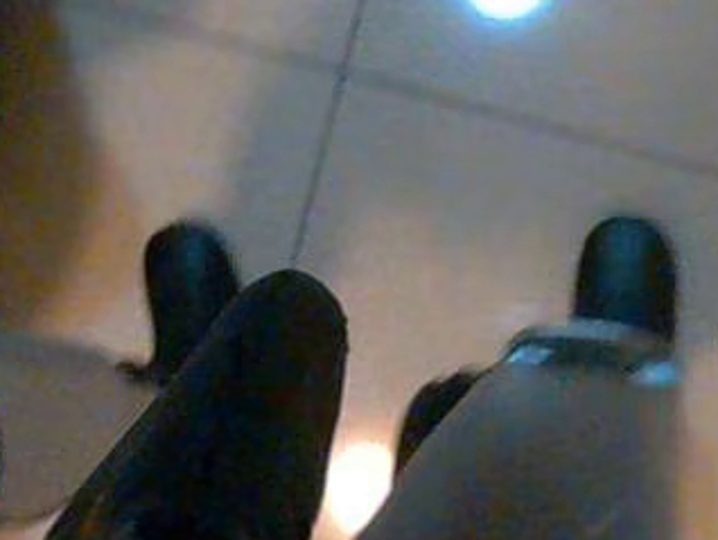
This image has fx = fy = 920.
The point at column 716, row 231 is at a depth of 58.7 centimetres.
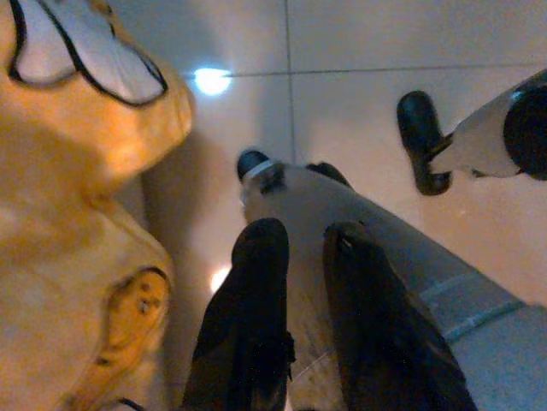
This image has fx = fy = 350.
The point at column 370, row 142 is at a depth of 64.1 centimetres.
